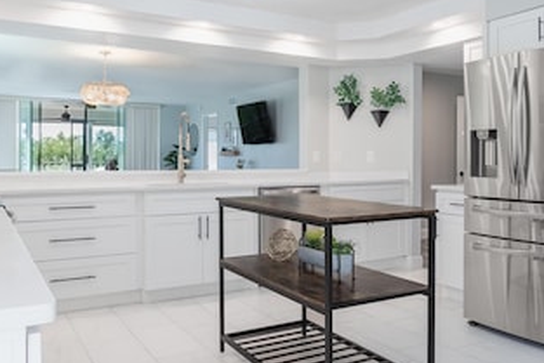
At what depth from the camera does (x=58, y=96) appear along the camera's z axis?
35.0 ft

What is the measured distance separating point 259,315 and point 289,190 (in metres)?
1.44

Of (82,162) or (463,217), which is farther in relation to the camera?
(82,162)

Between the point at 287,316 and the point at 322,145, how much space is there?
89.0 inches

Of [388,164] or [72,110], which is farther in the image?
[72,110]

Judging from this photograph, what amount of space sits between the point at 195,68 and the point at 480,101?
4.97 meters

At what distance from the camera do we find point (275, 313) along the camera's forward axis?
4.11 metres

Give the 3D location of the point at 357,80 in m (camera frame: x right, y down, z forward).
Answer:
(0.89, -1.05, 5.72)

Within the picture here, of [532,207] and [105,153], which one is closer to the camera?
[532,207]

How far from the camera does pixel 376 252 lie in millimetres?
5382

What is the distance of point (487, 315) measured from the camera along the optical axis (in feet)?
11.5

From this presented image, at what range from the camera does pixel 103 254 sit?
4.37 metres

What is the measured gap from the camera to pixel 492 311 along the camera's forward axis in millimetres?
3469

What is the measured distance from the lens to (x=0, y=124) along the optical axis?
34.7 feet

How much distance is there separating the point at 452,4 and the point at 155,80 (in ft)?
18.8

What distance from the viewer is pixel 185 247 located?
4.59 metres

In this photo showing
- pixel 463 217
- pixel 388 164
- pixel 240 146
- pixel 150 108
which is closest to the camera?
pixel 463 217

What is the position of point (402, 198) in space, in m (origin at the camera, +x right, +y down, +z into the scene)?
(1.32, 0.17, 5.56)

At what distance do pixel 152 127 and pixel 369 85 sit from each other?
23.2 ft

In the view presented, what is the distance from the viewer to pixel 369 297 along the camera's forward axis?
244 centimetres

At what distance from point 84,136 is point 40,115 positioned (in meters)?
0.86

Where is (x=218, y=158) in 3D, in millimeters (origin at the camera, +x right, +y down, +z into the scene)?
(-990, -442, 10755)

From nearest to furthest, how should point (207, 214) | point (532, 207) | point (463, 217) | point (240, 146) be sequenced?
point (532, 207)
point (463, 217)
point (207, 214)
point (240, 146)
